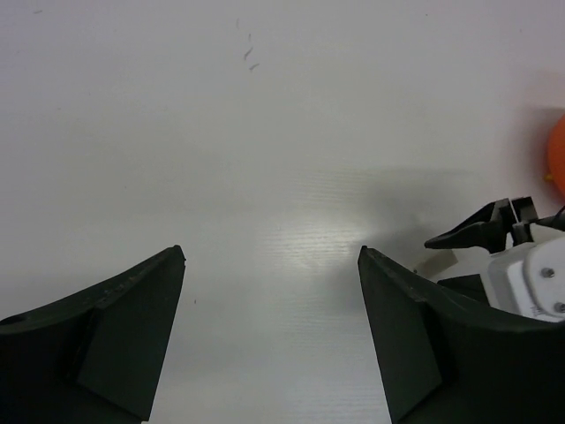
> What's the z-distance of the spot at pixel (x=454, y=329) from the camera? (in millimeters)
68 mm
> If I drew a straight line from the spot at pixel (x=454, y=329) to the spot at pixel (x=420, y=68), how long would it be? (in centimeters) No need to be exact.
43 cm
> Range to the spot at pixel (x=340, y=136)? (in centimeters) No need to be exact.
39 cm
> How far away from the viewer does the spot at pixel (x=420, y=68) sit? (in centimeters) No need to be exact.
42 cm
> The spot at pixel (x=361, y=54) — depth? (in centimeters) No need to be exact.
41 cm
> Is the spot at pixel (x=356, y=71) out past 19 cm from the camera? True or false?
True
